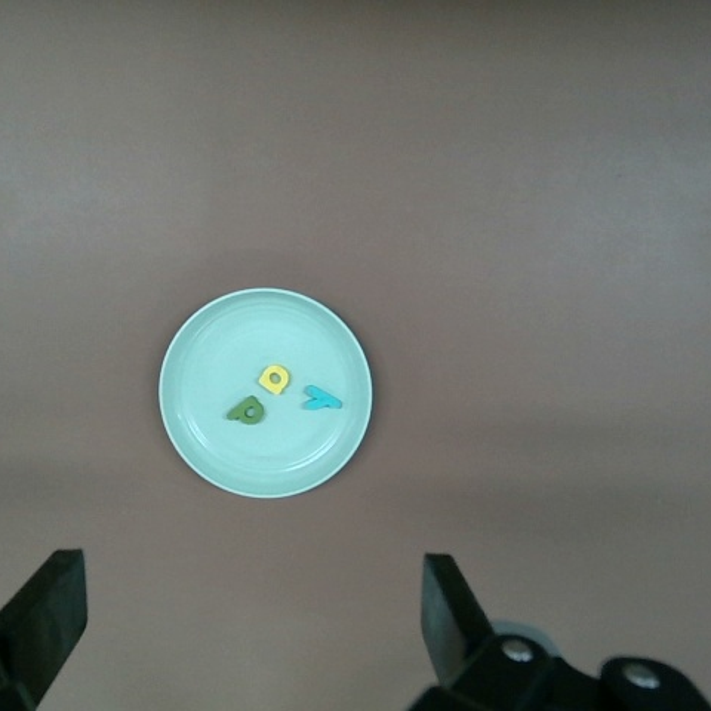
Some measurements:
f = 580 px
Q1. How far does the hand need to go straight ahead to be even with the plate at (282, 448) in centimetres? A rough figure will do.
A1. Around 39 cm.

